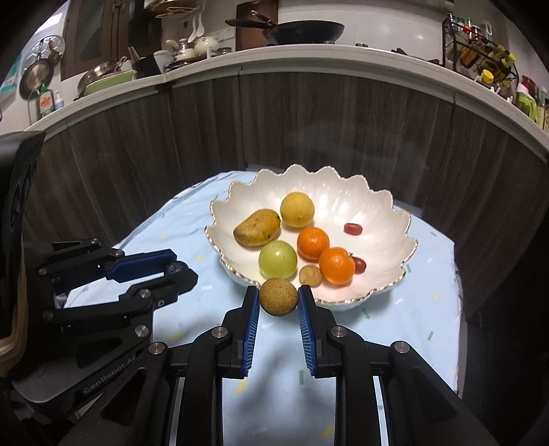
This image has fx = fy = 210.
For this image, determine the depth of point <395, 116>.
about 15.0in

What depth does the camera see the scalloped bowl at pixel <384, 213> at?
about 11.8in

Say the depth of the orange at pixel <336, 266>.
about 9.2in

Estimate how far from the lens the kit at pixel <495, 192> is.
I don't see the kit anywhere in the frame.

